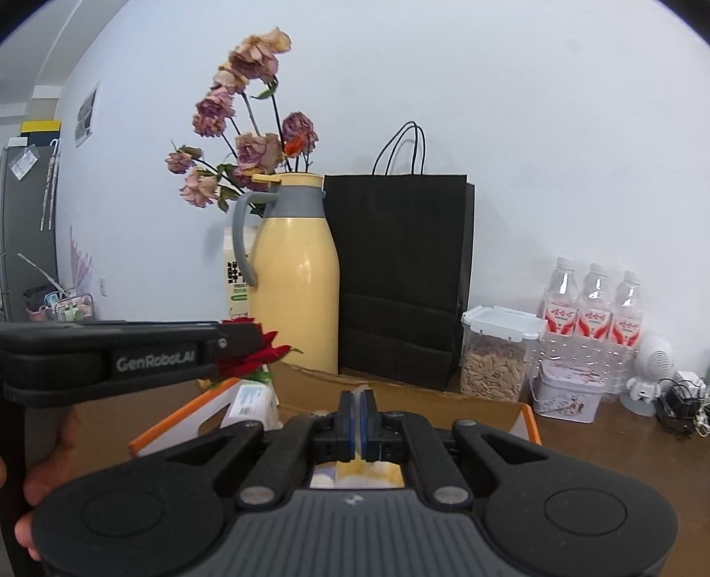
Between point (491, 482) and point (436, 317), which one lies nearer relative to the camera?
point (491, 482)

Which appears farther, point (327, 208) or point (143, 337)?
point (327, 208)

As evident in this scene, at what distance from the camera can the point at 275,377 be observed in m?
0.42

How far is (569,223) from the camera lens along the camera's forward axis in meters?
0.45

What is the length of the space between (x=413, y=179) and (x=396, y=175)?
3.0 centimetres

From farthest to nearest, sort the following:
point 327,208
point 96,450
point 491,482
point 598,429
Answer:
1. point 327,208
2. point 598,429
3. point 96,450
4. point 491,482

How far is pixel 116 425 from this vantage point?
1.115 feet

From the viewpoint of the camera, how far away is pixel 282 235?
0.42 metres

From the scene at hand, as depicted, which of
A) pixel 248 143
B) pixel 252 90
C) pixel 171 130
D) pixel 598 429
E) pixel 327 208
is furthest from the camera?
pixel 171 130

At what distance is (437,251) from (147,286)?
107.4 cm

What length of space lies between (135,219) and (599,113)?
1.42 metres

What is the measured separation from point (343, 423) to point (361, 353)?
1.516 feet

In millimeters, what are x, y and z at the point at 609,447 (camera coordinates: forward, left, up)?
(328, -347, -174)

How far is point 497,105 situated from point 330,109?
1.116 feet

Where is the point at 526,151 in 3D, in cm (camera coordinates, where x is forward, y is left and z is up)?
(45.5, -29.2, 28.9)

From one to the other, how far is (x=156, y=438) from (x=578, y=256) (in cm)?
63.3

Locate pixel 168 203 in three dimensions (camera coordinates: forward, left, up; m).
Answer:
(0.897, 0.604, 0.378)

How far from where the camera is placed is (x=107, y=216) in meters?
1.14

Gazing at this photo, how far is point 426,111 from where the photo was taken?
20.15 inches

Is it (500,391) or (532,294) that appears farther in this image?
(532,294)

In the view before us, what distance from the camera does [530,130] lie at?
1.443 feet

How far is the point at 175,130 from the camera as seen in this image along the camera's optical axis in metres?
0.82

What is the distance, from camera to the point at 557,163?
436 mm
